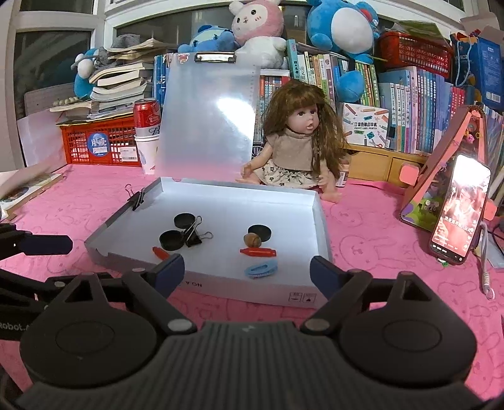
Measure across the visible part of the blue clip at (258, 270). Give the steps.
Physical span: about 3.7 cm
Edge pixels: (247, 275), (277, 264)
Span in the image = sqrt((277 - 247)^2 + (275 - 264)^2) = 32 px
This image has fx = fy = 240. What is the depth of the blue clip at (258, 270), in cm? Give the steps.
Distance from the camera = focal length * physical span / span in the image = 240 * 3.7 / 32 = 27.8 cm
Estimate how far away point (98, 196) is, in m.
0.430
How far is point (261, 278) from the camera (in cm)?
26.0
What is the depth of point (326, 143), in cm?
44.5
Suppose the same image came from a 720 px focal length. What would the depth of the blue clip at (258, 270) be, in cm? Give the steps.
Distance from the camera = focal length * physical span / span in the image = 720 * 3.7 / 32 = 83.2 cm
